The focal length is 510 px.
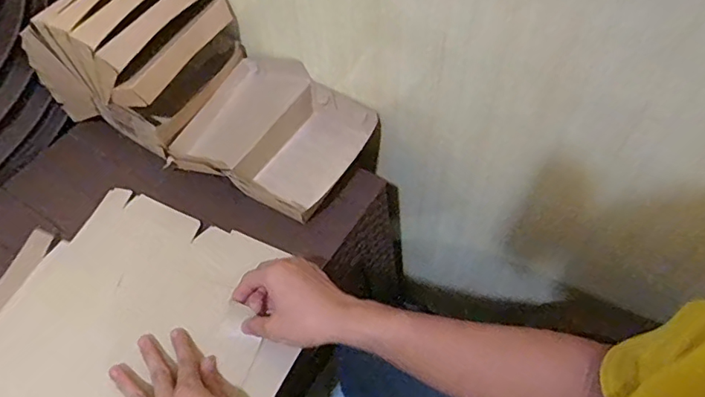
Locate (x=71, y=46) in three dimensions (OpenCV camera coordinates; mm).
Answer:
(-326, -176, 595)

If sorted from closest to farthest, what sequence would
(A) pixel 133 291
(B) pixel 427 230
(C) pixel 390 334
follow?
(C) pixel 390 334
(A) pixel 133 291
(B) pixel 427 230

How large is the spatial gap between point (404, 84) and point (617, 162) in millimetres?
249

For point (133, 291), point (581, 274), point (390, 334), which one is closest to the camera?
point (390, 334)

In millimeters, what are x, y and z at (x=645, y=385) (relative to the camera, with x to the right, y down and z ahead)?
(191, 122, 335)

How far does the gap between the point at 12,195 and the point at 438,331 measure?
0.601 m

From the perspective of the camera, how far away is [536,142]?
56.6 cm

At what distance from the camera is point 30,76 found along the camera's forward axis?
2.350ft

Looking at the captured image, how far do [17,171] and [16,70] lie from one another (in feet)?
0.464

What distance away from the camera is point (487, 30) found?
504 millimetres

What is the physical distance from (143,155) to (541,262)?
22.57 inches

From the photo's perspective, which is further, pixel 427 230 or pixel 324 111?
pixel 427 230

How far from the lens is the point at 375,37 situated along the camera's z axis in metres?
0.589

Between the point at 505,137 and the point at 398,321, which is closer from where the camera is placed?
the point at 398,321

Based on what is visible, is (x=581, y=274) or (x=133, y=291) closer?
(x=133, y=291)

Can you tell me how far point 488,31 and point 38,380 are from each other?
58.8 centimetres

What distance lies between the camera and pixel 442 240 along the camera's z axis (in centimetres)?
81.3

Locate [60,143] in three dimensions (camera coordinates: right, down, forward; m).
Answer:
(-0.421, -0.080, 0.740)

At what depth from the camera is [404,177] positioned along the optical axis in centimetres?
75.8

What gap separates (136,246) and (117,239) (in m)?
0.029

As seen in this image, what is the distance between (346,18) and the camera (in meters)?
0.592

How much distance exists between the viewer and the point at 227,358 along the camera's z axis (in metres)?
0.545

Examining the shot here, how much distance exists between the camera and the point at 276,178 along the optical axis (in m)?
0.665
